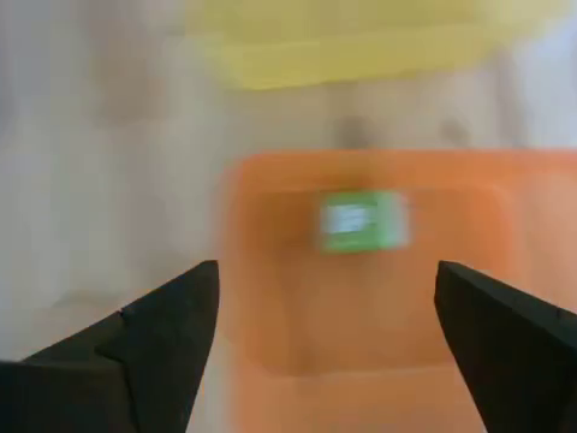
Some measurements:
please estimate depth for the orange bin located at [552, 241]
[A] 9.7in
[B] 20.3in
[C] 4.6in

[A]

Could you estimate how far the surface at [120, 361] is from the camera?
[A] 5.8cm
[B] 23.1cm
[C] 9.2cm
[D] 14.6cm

[A]

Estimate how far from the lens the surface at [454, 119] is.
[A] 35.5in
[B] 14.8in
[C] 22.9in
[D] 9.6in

[D]

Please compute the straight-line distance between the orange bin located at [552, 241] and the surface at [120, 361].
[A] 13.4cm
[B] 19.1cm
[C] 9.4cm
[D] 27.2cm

[D]

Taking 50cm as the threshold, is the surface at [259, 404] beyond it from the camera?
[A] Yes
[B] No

[B]

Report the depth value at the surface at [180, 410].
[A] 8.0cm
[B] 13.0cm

[A]

